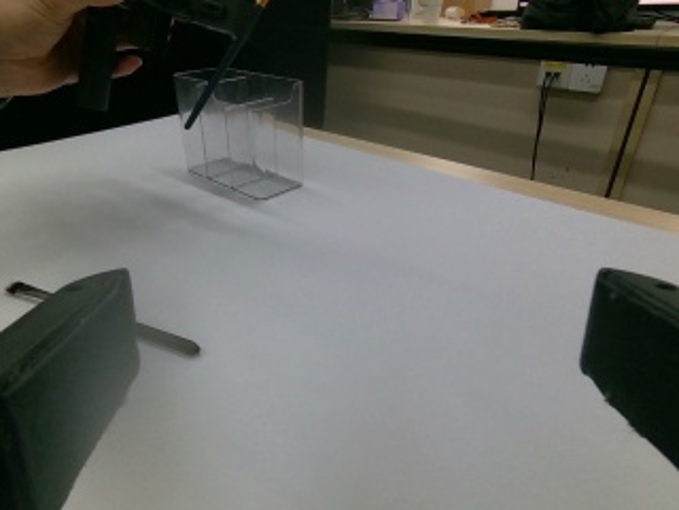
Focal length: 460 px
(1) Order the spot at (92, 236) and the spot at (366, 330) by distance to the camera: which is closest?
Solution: spot at (366, 330)
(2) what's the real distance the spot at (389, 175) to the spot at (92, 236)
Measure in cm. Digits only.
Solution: 29.1
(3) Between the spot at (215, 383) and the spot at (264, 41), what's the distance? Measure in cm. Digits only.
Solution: 120.1
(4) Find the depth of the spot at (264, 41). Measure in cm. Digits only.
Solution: 123.7
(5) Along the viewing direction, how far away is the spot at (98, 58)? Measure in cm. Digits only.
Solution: 33.2
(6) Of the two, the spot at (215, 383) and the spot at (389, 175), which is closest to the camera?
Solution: spot at (215, 383)
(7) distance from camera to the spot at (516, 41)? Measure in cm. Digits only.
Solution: 135.9
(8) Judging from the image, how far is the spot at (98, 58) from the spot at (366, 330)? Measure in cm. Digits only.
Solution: 27.9
